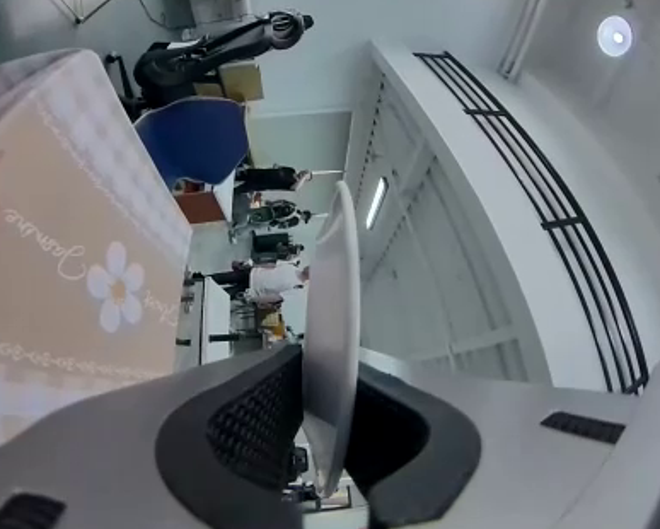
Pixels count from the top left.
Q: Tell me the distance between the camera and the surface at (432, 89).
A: Roughly 2.23 metres.
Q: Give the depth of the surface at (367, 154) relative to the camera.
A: Roughly 4.61 metres.
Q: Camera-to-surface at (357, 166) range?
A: Roughly 4.90 metres.
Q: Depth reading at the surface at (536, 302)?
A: Roughly 1.38 metres.
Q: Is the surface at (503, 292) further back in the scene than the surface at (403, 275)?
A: No.
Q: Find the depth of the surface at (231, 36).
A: Roughly 0.92 metres.
